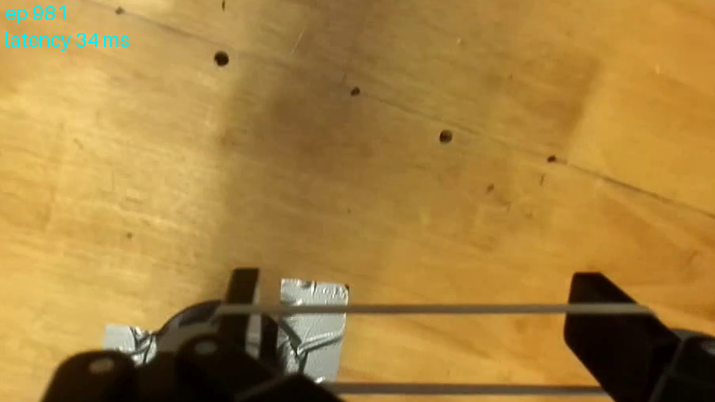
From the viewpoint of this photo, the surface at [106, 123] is 36.3 centimeters away.
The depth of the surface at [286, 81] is 37.6 centimeters.
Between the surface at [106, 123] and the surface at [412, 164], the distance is 20.4 centimeters.
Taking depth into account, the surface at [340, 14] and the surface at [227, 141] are 10.9 centimeters apart.
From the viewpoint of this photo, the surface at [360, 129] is 39.1 centimeters away.
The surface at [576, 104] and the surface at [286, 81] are 19.6 centimeters apart.
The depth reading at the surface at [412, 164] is 40.1 centimeters.
